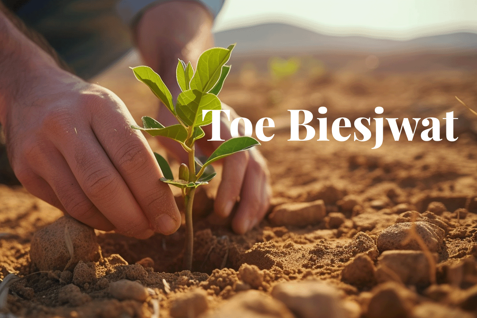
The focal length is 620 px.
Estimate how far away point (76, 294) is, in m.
0.376
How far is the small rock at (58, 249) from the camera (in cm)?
42.3
